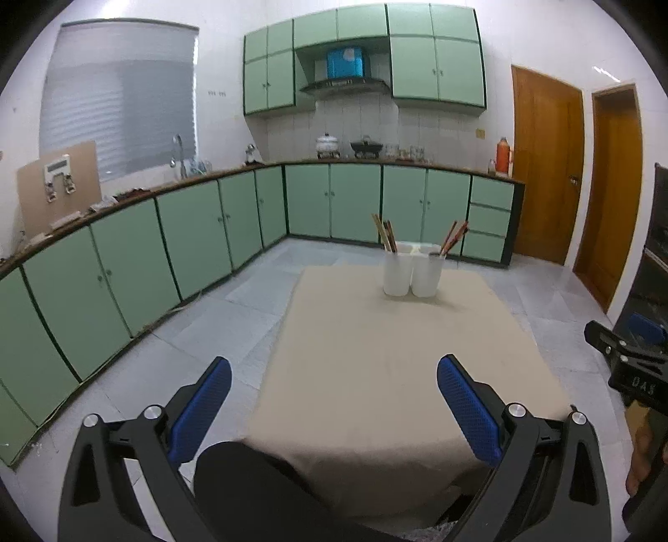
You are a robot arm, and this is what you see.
Figure out the depth difference between point (243, 123) and the closer beige cloth seen at (388, 367)
Reply in plain English.
Depth difference is 5.8 feet.

Can you tell how far the white utensil holder seen at (412, 271) is from the camera? Reply in plain English.
I'd say 2.0 feet.

Please tell me the depth of the orange thermos seen at (503, 156) as seen from the camera. Reply in plain English.
Estimated at 5.2 feet.

Estimate the real-world distance between the white utensil holder seen at (412, 271) and the beige cloth seen at (388, 367). Reply in plain English.
That's roughly 0.9 feet.

Is it point (295, 336) or point (202, 254) that's farther from the camera? Reply in plain English.
Point (202, 254) is deeper.

